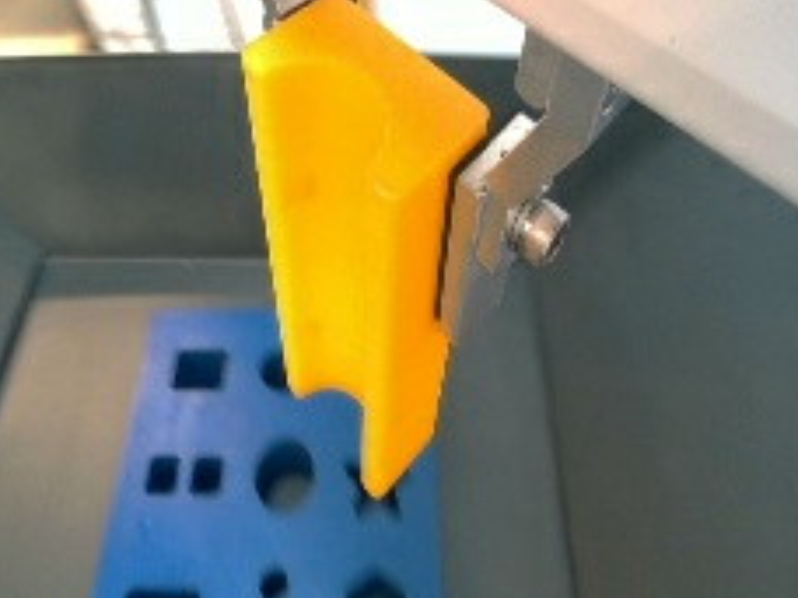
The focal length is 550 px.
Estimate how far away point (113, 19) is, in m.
0.478
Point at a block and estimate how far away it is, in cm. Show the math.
Position in the image: (250, 575)
Endpoints: (114, 512), (436, 526)
Size in pixels = √((436 - 114)² + (526 - 512)²) = 322 px
Actual size ≈ 22.3 cm
Distance from the camera = focal length · actual size / size in pixels = 550 · 22.3 / 322 = 38.1 cm
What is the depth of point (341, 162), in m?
0.131
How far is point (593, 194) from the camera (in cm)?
48.5
